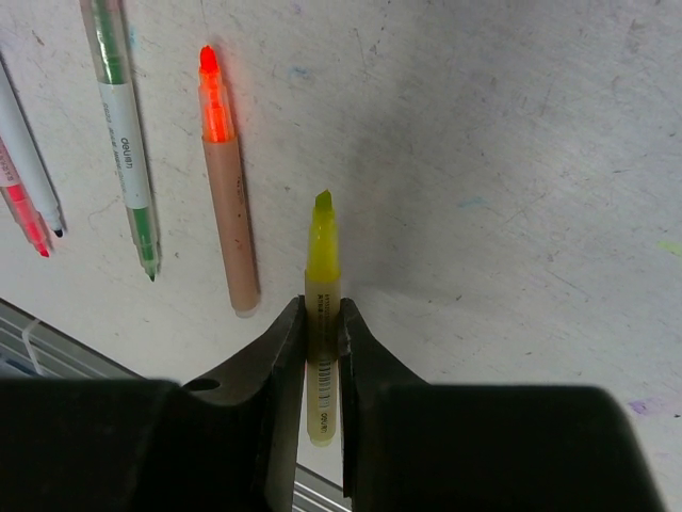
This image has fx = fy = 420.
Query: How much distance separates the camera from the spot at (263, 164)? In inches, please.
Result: The camera is 5.5 inches from the spot at (263, 164).
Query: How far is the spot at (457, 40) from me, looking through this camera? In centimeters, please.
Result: Its depth is about 10.0 centimeters.
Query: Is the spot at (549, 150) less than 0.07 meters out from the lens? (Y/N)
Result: N
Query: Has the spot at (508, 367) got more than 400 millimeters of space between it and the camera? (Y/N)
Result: N
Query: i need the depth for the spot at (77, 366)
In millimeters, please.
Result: Roughly 312 millimeters.
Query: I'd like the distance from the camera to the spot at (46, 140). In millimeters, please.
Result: I'd estimate 167 millimeters.
